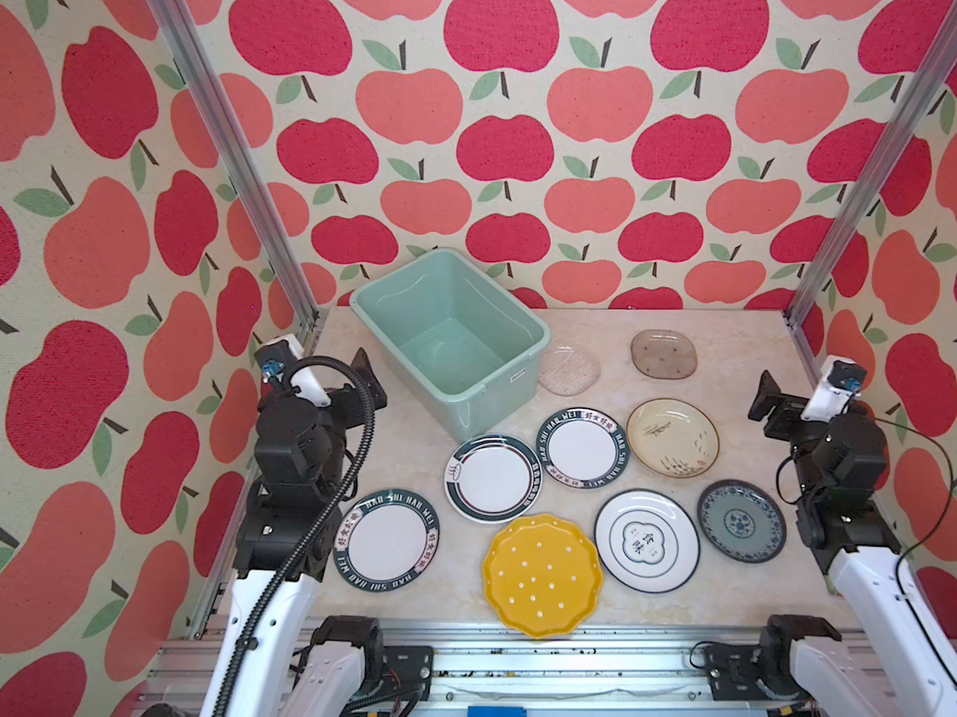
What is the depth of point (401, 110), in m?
0.915
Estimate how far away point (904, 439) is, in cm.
91.6
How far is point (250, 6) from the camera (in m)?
0.784
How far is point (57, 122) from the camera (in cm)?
59.5
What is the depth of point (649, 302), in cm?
124.3
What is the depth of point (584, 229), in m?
1.103
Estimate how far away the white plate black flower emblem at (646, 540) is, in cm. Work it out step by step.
Physical size ≈ 17.7 cm
Edges: (646, 487), (646, 593)
Size in pixels = 593 − 487 = 106 px
Focal length ≈ 510 px
Depth = focal length × physical size / size in pixels = 510 × 17.7 / 106 = 85.2 cm
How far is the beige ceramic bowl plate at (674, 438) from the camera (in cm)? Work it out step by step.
Physical size ≈ 17.7 cm
Edges: (628, 425), (719, 450)
Size in pixels = √((719 − 628)² + (450 − 425)²) = 94 px
Depth = focal length × physical size / size in pixels = 510 × 17.7 / 94 = 96.0 cm
